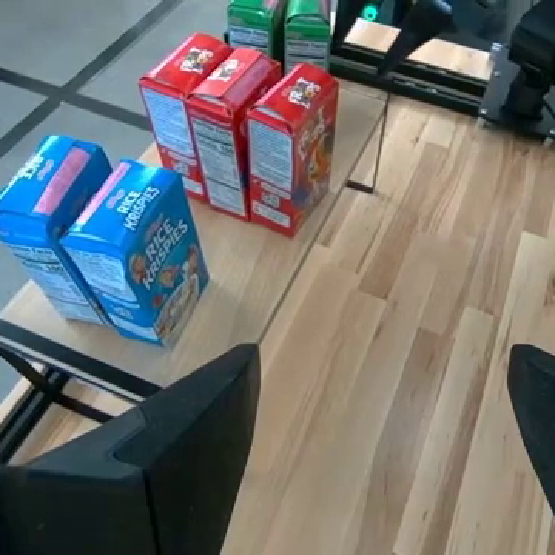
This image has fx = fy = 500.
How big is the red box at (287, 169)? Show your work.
Physical span ≈ 13.6 cm
Endpoints: (281, 232), (297, 66)
Span in pixels = √((297 − 281)² + (232 − 66)²) = 167 px
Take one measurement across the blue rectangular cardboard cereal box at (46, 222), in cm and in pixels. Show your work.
Physical span ≈ 10.6 cm
Endpoints: (43, 291), (50, 135)
Span in pixels = √((50 − 43)² + (291 − 135)²) = 156 px
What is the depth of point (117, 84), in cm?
206.4
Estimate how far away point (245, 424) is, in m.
0.095
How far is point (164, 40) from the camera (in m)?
2.255
